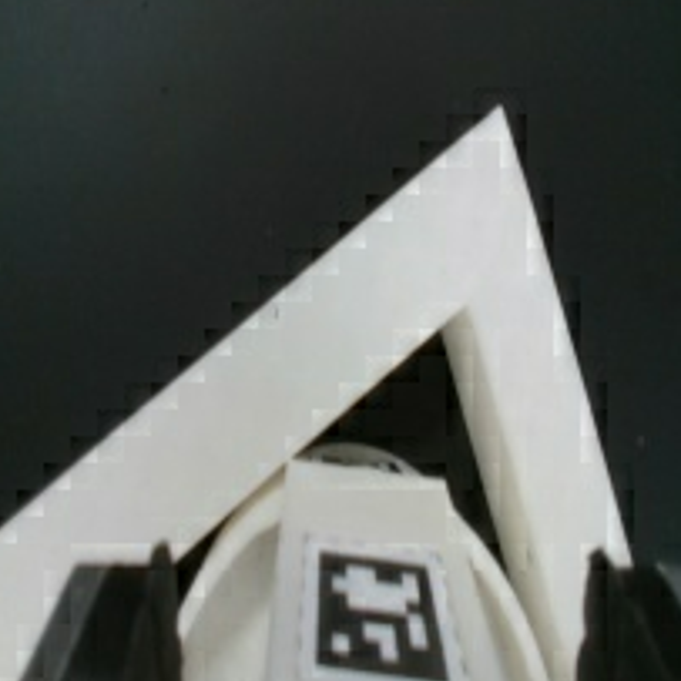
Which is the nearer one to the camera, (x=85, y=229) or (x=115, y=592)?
(x=115, y=592)

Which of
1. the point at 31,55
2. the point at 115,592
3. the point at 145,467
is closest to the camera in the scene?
the point at 115,592

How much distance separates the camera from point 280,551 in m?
0.097

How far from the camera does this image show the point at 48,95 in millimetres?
146

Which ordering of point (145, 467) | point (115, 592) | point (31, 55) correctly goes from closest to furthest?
1. point (115, 592)
2. point (145, 467)
3. point (31, 55)

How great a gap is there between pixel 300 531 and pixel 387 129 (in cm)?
7.8

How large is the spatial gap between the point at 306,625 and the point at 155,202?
9.1cm

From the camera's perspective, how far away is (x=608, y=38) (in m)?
0.158

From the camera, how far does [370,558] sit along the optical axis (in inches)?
3.85

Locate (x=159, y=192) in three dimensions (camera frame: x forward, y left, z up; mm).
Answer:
(148, 51, 23)

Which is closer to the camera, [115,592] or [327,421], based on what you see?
[115,592]

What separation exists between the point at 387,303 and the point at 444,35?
59 mm

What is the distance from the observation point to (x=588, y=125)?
157 mm

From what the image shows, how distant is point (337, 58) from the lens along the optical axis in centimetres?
15.3

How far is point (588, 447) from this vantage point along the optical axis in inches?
4.93

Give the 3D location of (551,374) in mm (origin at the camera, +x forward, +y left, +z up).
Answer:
(125, -50, -4)

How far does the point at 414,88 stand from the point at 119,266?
0.088 meters

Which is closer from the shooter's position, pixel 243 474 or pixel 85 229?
pixel 243 474

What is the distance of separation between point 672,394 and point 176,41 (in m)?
0.156

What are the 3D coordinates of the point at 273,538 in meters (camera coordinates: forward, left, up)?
(0.134, 0.017, -0.028)

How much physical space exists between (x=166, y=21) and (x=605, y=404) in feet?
0.464

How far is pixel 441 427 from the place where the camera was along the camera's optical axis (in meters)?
0.152

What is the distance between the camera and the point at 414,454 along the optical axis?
0.498 ft
